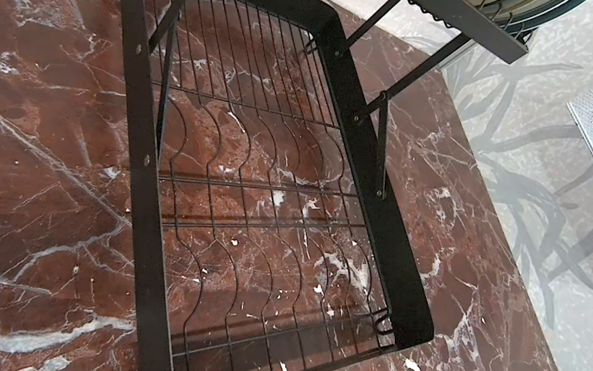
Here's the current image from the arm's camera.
**Question:** I'm trying to tell which is farther from the camera, the point at x=205, y=230 or the point at x=587, y=173.
**Answer:** the point at x=587, y=173

**Question:** I'm trying to tell which is farther from the camera, the point at x=324, y=139 or the point at x=586, y=54.
**Answer:** the point at x=586, y=54

**Question:** Tell me the distance from the camera to the point at x=426, y=148. (Unit: centimetres)
**Answer:** about 72.7 cm

